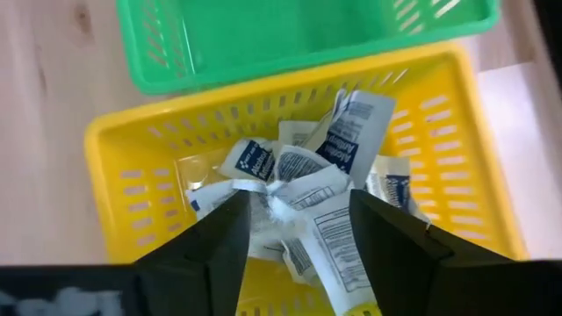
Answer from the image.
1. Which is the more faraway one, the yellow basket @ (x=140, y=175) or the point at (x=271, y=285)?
The point at (x=271, y=285).
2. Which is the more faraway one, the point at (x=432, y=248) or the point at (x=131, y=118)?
The point at (x=131, y=118).
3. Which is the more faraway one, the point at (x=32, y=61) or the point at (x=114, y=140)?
The point at (x=32, y=61).
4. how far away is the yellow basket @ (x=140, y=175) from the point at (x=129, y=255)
About 0.035 m.
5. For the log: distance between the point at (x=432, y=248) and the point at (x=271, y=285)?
About 0.116 m.
